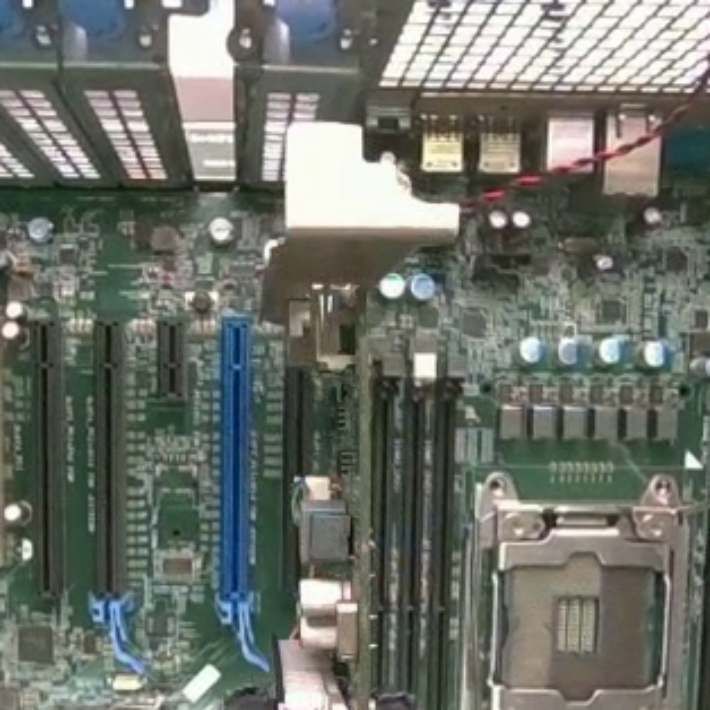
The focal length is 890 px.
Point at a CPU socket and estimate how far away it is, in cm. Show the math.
Location: (573, 607)
Endpoints: (461, 620), (683, 627)
Apparent size = √((683 − 461)² + (627 − 620)²) = 222 px
True size ≈ 7.6 cm
Distance = focal length × true size ÷ apparent size = 890 × 7.6 ÷ 222 = 30.5 cm
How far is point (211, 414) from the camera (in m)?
0.293
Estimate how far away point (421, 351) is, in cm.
28.7
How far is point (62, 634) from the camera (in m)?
0.297
